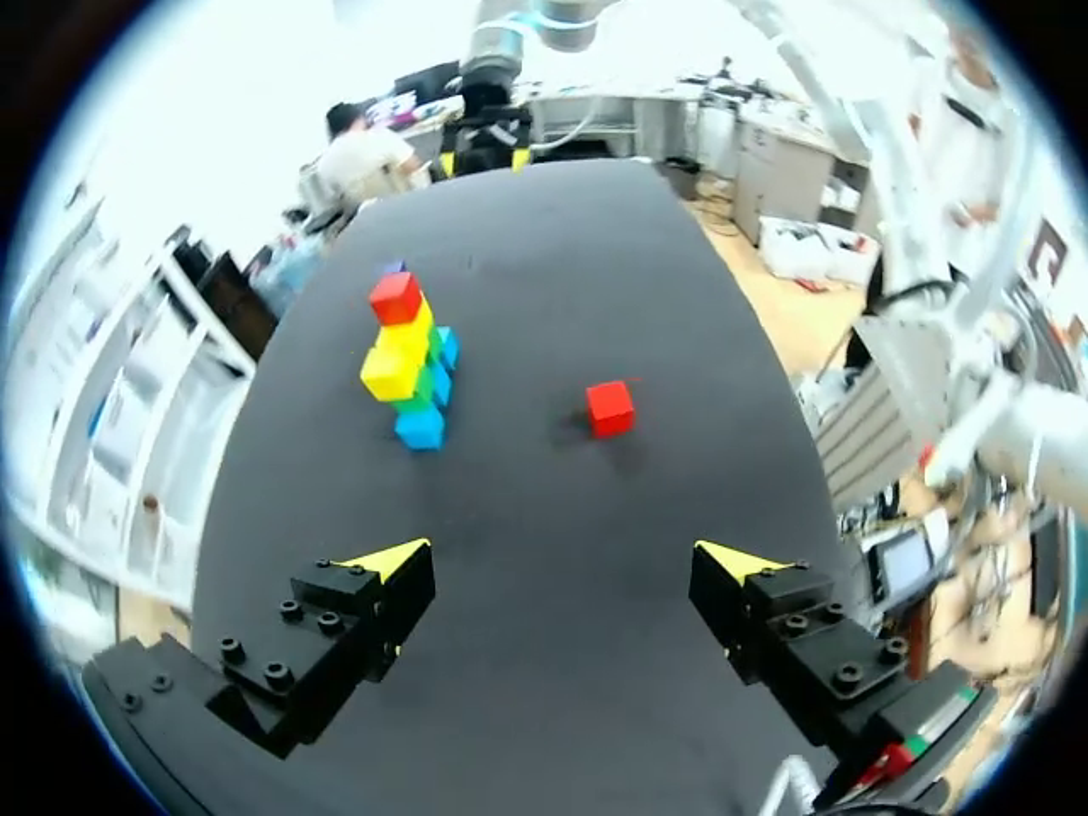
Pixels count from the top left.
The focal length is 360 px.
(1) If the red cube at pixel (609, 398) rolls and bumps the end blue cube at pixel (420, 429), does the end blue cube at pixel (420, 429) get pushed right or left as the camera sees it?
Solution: left
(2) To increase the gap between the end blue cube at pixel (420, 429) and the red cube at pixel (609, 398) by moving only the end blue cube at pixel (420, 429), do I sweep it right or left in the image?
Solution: left
